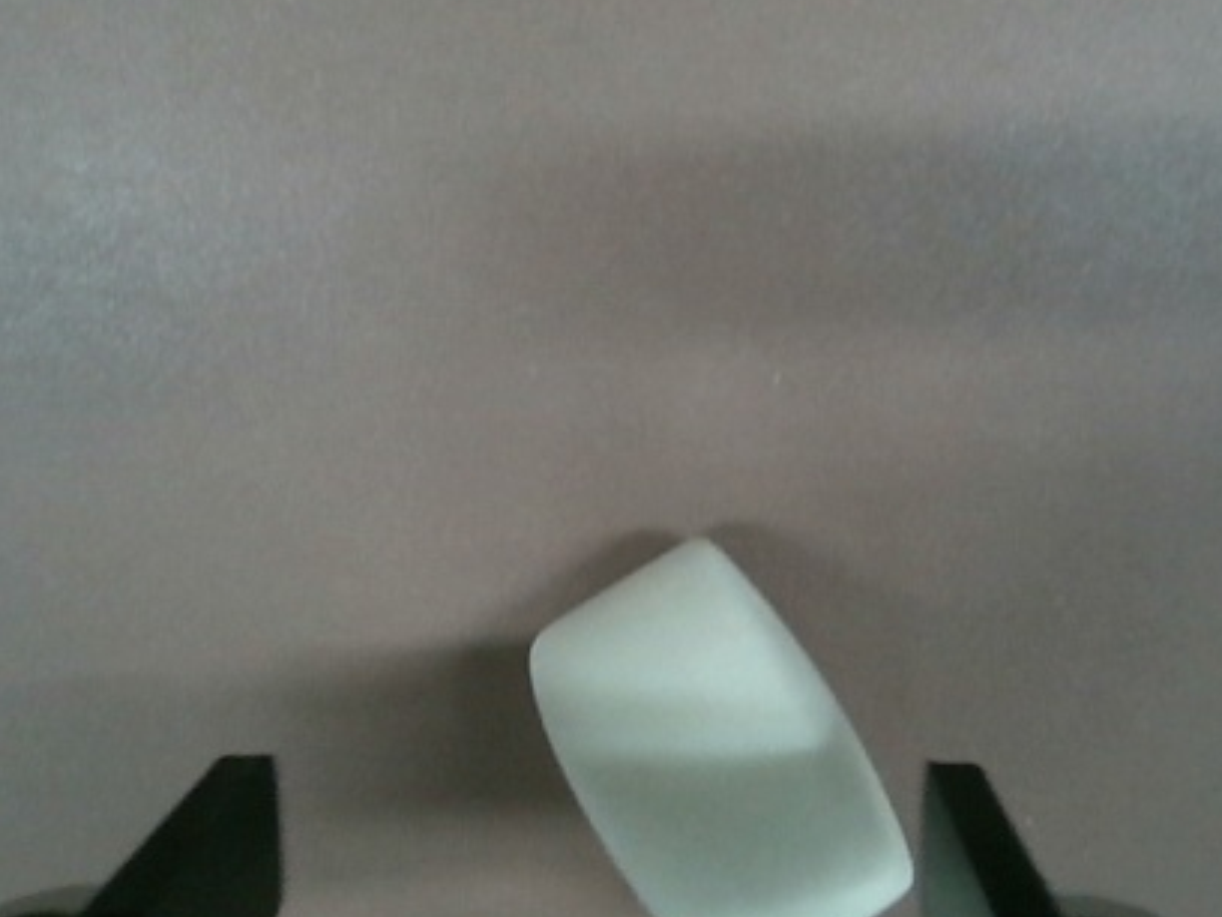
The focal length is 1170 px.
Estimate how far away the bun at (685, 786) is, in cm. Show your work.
Real span ≈ 3.6 cm
Endpoints: (599, 840), (831, 696)
Apparent span = sqrt((831 - 599)^2 + (840 - 696)^2) = 273 px
Depth = focal length * real span / apparent span = 1170 * 3.6 / 273 = 15.4 cm
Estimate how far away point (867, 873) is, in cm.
15.1
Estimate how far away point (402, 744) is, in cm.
18.4
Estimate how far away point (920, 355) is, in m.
0.182
